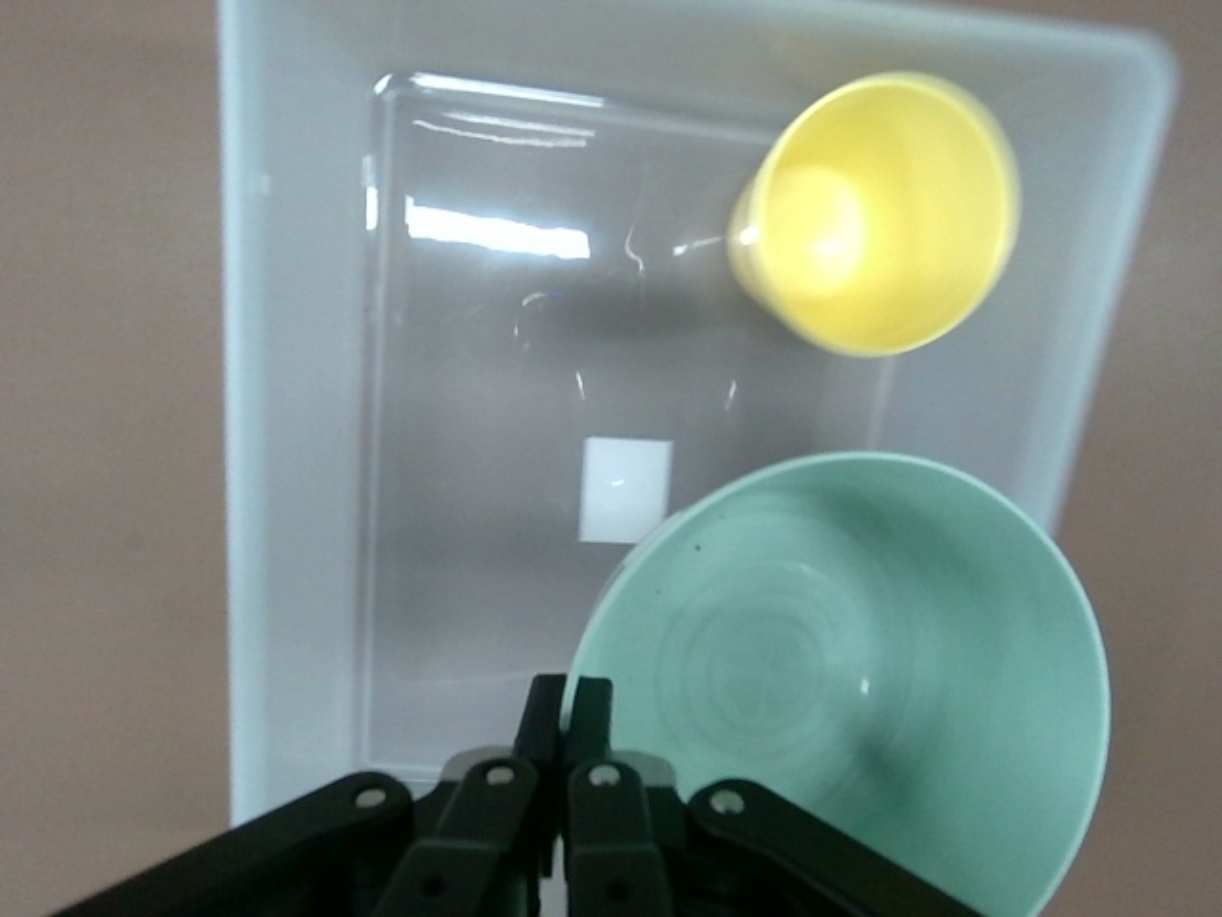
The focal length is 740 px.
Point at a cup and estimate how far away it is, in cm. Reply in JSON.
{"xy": [879, 209], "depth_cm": 28.0}
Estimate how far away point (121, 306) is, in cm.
28.8
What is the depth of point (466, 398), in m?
0.304
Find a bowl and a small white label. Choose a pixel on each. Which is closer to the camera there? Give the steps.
Bowl: pixel (869, 679), depth ≈ 20.7 cm
Small white label: pixel (625, 490), depth ≈ 31.7 cm
Depths: 20.7 < 31.7
Closer: bowl
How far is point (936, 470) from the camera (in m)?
0.152
